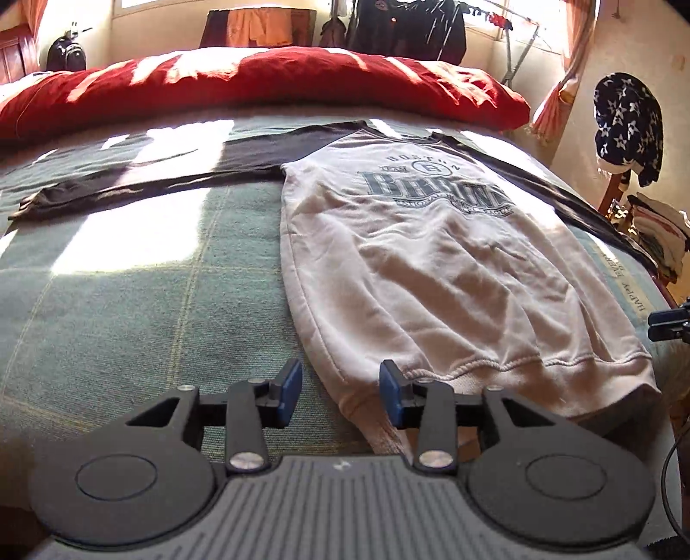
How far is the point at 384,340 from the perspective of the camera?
0.202 metres

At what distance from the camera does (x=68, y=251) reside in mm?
245

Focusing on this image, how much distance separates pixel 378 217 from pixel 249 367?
209mm

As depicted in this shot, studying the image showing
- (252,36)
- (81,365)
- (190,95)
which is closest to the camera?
(81,365)

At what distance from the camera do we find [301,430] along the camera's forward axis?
174 millimetres

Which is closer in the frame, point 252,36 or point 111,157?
point 111,157

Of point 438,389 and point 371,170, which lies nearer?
point 438,389

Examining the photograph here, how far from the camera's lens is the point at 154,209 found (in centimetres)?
30.8

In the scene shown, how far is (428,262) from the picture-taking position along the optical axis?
0.272 metres

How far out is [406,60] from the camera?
88.0 cm

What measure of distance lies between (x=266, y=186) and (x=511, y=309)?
293 mm

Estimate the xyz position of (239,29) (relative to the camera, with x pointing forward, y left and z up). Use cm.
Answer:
(128.1, 56.7, 146.1)

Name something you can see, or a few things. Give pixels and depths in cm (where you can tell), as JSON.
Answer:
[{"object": "cream sweatshirt", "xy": [436, 267], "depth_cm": 26.7}, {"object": "red duvet", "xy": [259, 86], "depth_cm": 64.6}, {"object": "star-patterned cloth", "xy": [625, 121]}]

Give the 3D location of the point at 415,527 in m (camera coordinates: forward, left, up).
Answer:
(0.040, -0.012, -0.037)

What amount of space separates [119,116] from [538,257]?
92.6 centimetres

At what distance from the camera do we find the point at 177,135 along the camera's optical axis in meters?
0.514

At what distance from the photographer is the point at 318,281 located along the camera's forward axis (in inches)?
9.71

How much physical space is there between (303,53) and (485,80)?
1.971ft
